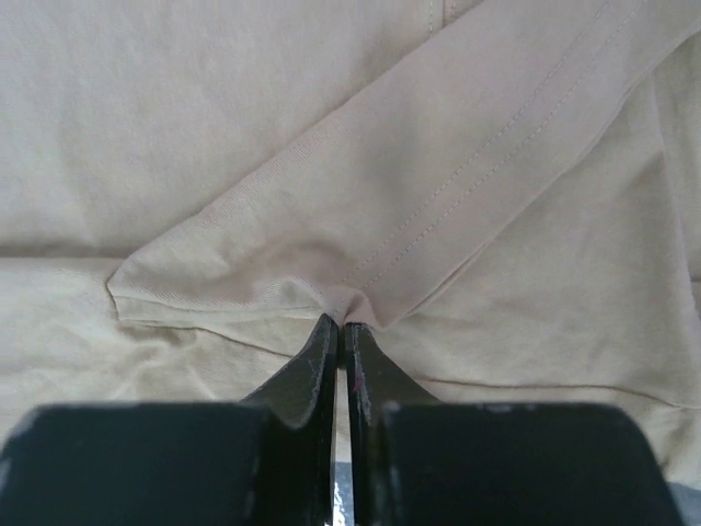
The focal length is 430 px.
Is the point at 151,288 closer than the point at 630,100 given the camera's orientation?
No

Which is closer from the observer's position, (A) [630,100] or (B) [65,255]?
(A) [630,100]

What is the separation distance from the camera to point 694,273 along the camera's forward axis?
14.8 centimetres

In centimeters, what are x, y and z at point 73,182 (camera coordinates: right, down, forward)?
(-10.2, -3.0, 15.7)

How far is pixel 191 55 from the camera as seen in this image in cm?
14.2

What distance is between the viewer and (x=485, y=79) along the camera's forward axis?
5.43 inches

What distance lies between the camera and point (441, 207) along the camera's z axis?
150 millimetres

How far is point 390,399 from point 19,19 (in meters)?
0.173

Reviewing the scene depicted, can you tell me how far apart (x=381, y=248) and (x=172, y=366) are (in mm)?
97

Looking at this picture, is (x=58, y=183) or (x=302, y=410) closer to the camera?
(x=302, y=410)

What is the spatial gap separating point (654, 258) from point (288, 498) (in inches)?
6.11

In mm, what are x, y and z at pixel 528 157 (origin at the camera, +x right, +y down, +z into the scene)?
(60, -36, 142)

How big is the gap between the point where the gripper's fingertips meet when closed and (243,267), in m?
0.043

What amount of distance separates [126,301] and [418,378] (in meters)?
0.115

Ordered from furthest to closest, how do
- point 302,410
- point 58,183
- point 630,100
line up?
point 58,183 > point 630,100 > point 302,410

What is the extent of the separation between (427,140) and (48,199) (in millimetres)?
142

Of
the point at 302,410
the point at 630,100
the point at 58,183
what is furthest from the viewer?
the point at 58,183

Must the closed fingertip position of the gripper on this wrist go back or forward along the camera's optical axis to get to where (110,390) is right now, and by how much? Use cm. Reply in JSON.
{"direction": "forward", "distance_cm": 2.9}

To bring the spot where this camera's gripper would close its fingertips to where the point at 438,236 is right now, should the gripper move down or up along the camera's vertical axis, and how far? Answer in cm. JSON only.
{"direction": "up", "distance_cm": 3.1}

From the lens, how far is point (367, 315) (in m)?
0.154

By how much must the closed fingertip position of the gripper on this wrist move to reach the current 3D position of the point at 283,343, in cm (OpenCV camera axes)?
(-2.4, 1.0, 1.9)

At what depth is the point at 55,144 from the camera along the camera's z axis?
154 millimetres

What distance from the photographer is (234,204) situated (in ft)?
0.499

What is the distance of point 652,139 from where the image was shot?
139 millimetres

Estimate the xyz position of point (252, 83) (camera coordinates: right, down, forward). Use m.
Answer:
(-0.032, -0.061, 0.143)

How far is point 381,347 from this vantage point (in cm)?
16.3

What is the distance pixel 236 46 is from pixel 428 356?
0.420 ft
